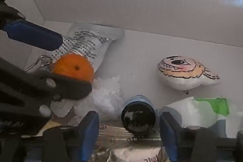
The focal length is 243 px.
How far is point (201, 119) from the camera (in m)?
0.17
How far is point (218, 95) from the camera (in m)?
0.23
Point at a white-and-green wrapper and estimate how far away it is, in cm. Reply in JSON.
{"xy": [209, 109], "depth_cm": 16.9}
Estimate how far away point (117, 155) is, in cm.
15.6
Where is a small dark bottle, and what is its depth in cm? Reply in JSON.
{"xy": [138, 115], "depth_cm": 16.0}
